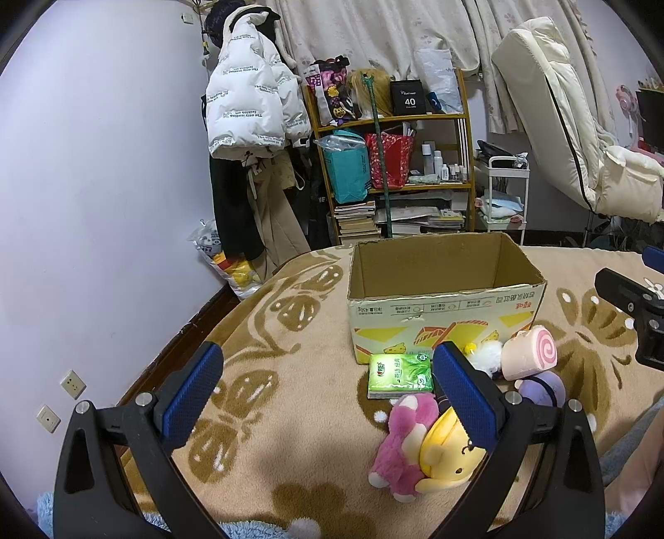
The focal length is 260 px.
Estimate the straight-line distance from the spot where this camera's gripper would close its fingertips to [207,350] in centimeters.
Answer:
6.2

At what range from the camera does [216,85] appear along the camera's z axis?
675 millimetres

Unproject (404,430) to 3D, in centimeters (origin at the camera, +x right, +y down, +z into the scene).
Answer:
(7.1, 15.0, 19.8)

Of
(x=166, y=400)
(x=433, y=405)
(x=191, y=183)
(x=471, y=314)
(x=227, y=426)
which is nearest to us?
(x=166, y=400)

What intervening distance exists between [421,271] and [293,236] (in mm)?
892

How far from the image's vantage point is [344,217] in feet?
3.911

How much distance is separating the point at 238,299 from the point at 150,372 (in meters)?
0.666

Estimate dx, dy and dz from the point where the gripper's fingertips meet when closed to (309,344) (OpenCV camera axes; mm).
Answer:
(-28, 78, 252)

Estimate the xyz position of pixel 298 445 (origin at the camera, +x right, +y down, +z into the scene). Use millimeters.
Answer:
(-34, 198, 239)

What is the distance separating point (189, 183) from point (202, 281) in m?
0.495

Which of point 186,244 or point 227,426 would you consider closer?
point 227,426

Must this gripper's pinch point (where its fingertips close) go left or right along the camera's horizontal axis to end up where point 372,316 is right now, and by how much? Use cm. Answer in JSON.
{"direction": "right", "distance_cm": 4.7}

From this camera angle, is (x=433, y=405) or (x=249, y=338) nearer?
(x=433, y=405)

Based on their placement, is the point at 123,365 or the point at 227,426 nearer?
the point at 227,426

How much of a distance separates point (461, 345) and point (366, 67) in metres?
1.312

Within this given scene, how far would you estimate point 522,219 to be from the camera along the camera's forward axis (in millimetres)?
823

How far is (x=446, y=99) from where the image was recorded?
834 mm

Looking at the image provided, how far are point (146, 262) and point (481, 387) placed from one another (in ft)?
3.820

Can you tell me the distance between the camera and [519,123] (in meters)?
0.821

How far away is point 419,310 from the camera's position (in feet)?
0.842

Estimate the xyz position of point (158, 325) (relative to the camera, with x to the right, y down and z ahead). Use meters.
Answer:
(-0.757, 0.243, 0.940)

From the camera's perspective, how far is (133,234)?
0.821m

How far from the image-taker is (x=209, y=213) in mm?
1182

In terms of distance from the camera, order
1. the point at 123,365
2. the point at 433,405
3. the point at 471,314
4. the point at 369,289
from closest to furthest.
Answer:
the point at 433,405, the point at 471,314, the point at 369,289, the point at 123,365

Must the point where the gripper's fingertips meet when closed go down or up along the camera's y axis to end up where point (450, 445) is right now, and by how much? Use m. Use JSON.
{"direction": "down", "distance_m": 0.115}

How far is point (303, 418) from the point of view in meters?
0.272

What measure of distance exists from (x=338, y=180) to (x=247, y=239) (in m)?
0.482
